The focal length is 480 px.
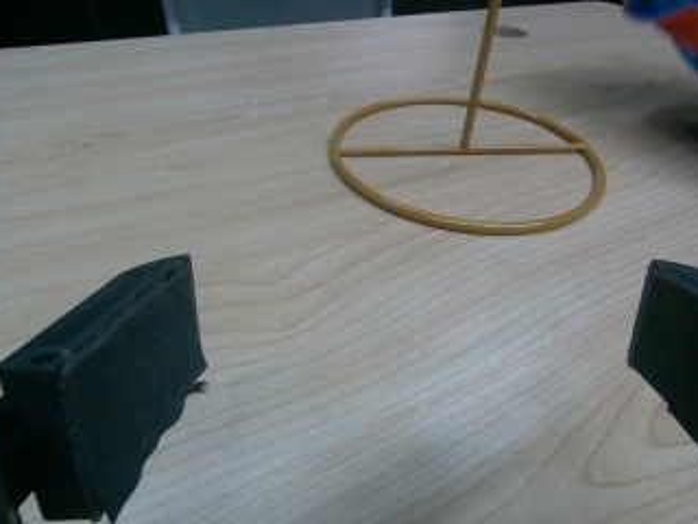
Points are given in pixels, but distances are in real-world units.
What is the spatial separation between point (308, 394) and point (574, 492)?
3.27 inches

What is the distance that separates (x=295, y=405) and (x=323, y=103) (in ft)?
0.790

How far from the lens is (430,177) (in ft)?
0.847

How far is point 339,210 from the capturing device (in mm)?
234

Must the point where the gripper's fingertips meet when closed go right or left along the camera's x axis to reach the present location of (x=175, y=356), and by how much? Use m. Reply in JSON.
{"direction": "left", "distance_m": 0.045}

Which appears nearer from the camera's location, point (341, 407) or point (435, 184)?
point (341, 407)

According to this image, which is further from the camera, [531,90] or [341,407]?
[531,90]

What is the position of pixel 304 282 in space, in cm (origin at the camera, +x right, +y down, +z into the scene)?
(-1.8, 0.8, 19.3)

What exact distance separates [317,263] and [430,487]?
102 millimetres

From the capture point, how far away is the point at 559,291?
19.2cm

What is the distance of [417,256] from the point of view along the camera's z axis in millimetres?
207

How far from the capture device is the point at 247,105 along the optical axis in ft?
1.073

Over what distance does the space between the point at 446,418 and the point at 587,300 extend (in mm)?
86

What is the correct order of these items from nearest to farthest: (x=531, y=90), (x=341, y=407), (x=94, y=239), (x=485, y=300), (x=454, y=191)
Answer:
(x=341, y=407) → (x=485, y=300) → (x=94, y=239) → (x=454, y=191) → (x=531, y=90)

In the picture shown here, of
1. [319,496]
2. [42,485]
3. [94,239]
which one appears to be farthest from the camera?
[94,239]

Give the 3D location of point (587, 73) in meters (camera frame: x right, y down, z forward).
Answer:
(0.210, -0.166, 0.405)

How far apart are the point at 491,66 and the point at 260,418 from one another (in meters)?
0.374

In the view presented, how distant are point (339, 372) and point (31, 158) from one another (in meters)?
0.221

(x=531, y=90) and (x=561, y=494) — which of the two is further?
(x=531, y=90)

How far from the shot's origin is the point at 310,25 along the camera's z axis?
0.487m

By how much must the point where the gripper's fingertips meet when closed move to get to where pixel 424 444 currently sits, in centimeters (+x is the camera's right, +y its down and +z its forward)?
(0.8, 4.7, 2.7)

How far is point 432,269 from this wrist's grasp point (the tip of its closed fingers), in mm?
90

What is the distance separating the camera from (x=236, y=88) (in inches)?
13.84

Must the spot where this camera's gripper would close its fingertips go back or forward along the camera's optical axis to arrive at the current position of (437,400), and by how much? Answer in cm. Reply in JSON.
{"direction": "forward", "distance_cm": 3.9}

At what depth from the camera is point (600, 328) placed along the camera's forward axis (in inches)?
6.96

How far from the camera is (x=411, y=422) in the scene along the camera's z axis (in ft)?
0.478

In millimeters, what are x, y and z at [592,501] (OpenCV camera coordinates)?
(68, 66, 128)
